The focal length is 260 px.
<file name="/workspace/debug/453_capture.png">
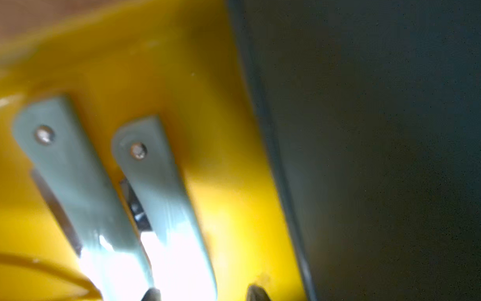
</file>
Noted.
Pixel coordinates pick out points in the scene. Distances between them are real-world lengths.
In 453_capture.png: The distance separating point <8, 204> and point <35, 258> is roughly 3 cm.
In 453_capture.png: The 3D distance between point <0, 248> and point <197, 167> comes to 9 cm.
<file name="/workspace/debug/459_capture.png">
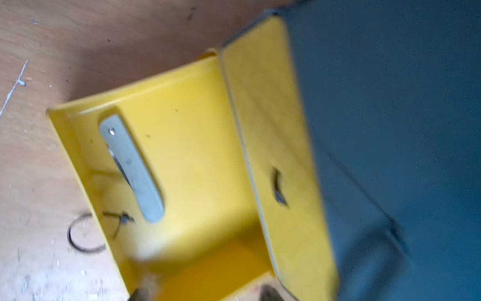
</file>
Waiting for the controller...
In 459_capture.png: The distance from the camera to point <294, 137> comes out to 15 cm.
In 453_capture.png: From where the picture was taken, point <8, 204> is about 9 cm away.
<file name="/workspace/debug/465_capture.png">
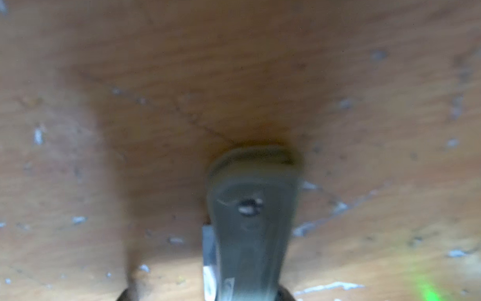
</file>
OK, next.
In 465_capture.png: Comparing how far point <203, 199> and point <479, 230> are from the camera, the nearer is point <203, 199>.
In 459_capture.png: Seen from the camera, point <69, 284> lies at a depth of 22 cm.
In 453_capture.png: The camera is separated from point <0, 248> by 10 cm.
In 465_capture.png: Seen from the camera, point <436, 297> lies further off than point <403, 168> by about 5 cm.
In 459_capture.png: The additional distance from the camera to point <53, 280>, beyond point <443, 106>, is 12 cm.
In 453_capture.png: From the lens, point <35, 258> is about 10 cm away.
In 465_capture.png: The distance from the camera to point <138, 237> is 7 cm.
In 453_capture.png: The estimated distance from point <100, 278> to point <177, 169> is 6 cm.
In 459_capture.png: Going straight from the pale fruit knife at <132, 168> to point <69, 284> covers 11 cm.
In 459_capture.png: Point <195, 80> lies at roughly 26 cm from the camera.
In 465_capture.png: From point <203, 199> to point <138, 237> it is 2 cm.
